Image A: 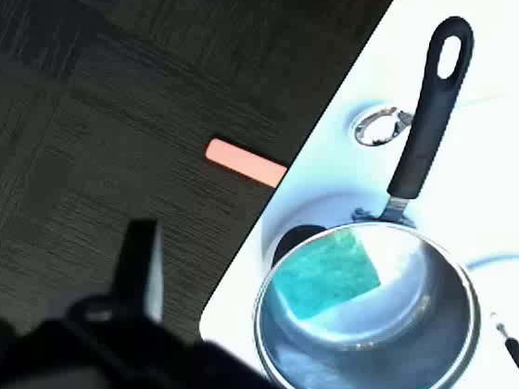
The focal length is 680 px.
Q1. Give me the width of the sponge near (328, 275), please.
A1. It's about 3.4 inches across.

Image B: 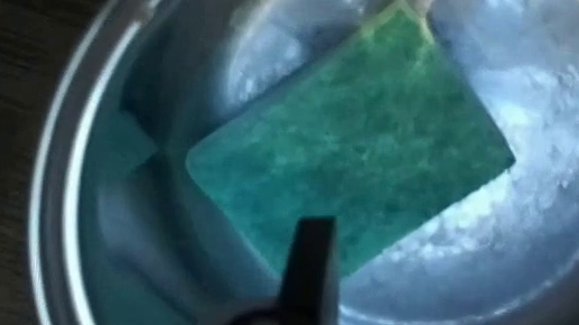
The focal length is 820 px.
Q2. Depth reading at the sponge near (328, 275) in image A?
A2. About 24.0 inches from the camera.

